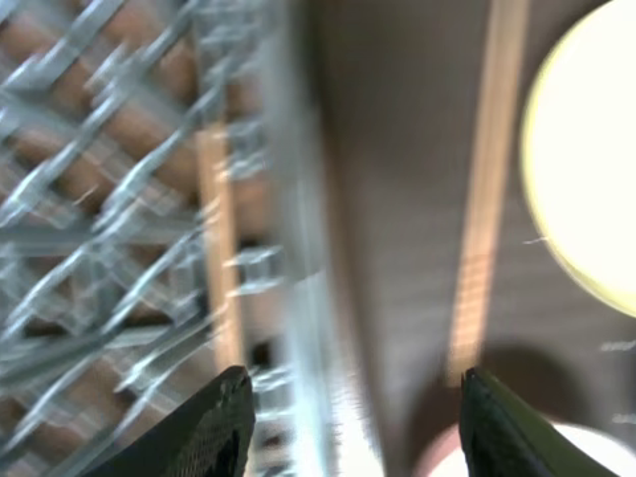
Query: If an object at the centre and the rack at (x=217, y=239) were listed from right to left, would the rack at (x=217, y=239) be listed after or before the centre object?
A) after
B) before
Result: A
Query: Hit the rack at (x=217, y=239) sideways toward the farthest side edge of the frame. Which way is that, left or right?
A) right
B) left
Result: A
